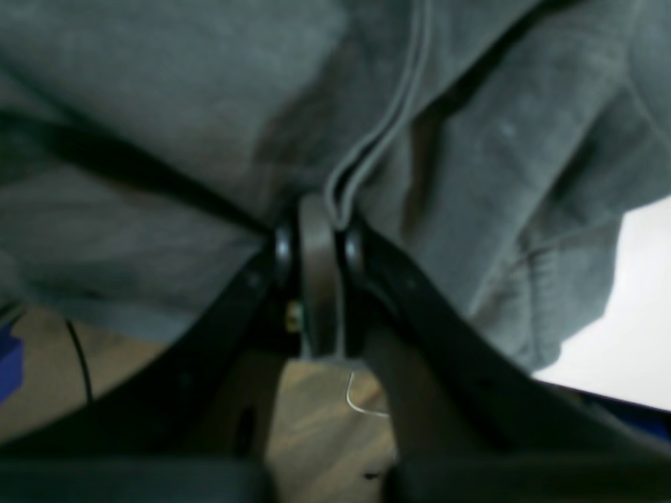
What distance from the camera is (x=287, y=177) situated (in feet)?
0.36

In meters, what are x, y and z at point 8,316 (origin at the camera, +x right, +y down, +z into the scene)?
(-0.246, 0.049, 0.285)

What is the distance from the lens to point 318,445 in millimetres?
1073

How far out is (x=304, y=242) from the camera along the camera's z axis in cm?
9.2

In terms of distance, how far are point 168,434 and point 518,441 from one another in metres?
0.04

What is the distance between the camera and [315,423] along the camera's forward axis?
1.05m

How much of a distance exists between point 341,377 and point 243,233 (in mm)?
973

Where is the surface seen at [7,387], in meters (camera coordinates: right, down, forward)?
(-0.239, 0.099, 0.275)

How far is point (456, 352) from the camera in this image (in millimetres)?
64

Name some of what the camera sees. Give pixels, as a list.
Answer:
- t-shirt [150, 112]

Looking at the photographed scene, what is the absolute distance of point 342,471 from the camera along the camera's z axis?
1.11m

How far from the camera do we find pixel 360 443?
1.09 meters

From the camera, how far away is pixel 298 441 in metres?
1.06
